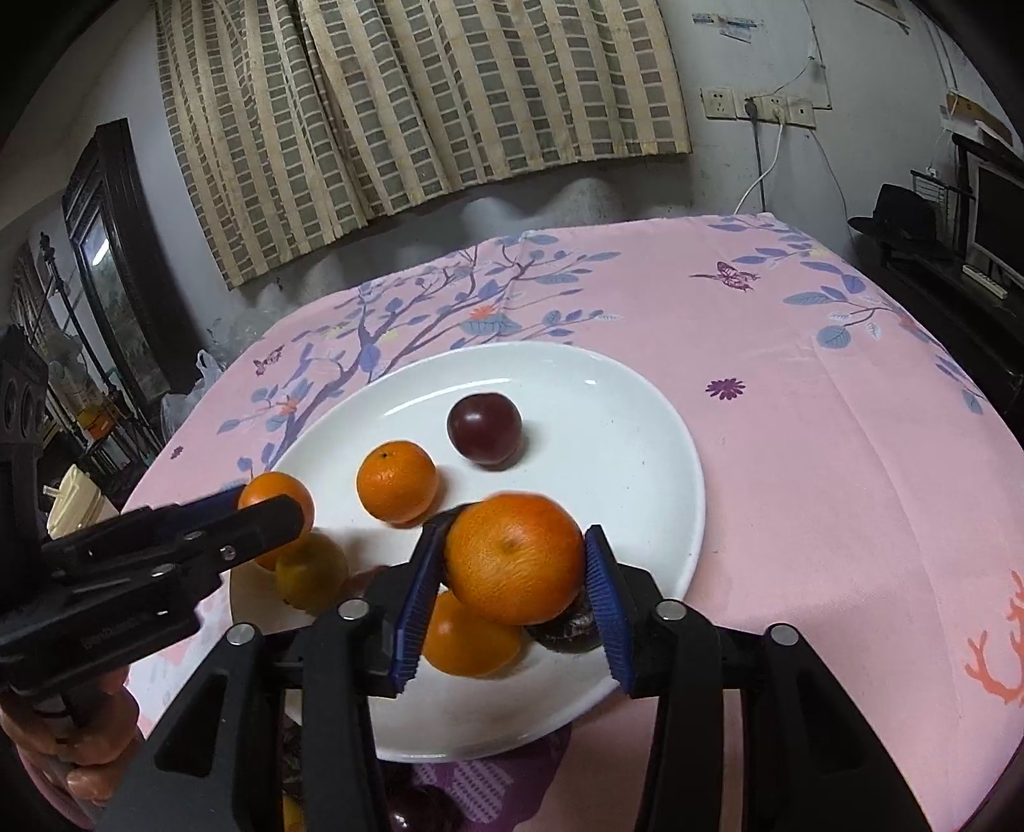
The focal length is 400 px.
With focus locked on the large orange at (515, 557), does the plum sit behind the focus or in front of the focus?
behind the focus

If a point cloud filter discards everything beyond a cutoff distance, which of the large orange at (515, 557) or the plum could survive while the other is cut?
the large orange

